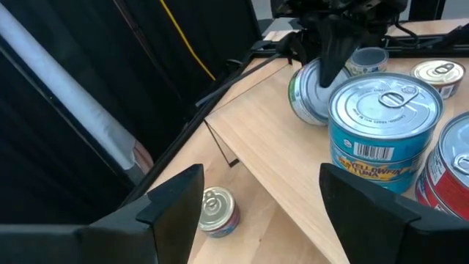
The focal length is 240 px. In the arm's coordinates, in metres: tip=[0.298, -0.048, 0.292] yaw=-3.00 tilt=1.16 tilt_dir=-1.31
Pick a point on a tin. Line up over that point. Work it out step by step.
Tin: pixel (386, 105)
Going straight down, the gripper lands: below the picture
Gap right in the picture ≈ 0.107 m
Gap up in the picture ≈ 0.100 m
Picture right, in the arm's axes = (cos(yaw), sin(yaw)) = (cos(-3.00), sin(-3.00)) = (-0.990, -0.141)
Picture up, in the arm's axes = (-sin(yaw), cos(yaw)) = (0.141, -0.990)
Move = gap right * picture right + gap up * picture up = 0.107 * (-0.990, -0.141) + 0.100 * (0.141, -0.990) = (-0.092, -0.114) m
Target = tip + move = (0.298, -0.048) + (-0.092, -0.114) = (0.206, -0.162) m
Length of the move = sqrt((-0.092)^2 + (-0.114)^2) = 0.146 m
Lined up already (within 0.02 m)? 0.146 >= 0.02, so no
